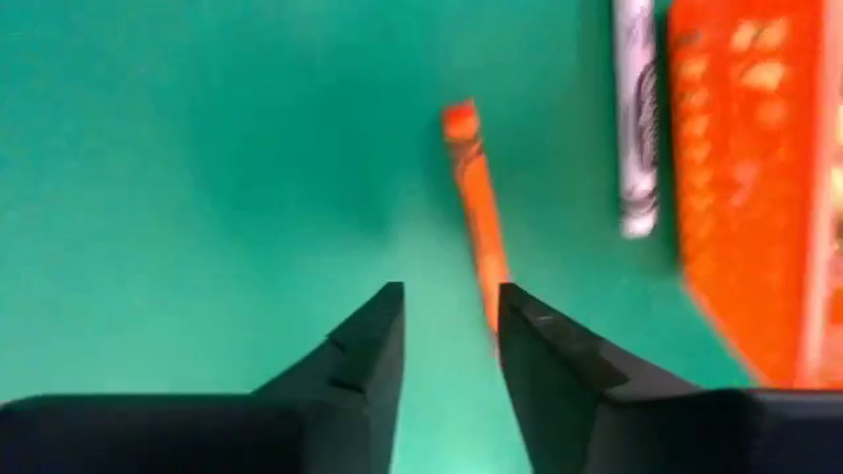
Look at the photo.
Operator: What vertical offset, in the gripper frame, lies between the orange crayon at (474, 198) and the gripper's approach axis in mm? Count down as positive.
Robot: -22
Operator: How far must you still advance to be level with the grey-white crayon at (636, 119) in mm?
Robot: 22
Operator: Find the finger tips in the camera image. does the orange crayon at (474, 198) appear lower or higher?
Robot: higher
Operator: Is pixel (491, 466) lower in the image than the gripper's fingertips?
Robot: yes
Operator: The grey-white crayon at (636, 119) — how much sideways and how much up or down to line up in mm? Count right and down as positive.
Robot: [48, -44]
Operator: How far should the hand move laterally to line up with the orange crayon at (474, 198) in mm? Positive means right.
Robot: 6
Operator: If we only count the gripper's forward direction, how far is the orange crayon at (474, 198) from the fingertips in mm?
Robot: 25
